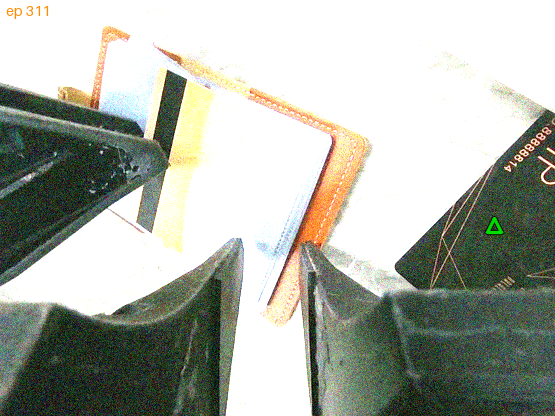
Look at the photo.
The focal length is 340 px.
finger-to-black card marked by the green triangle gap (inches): 3.3
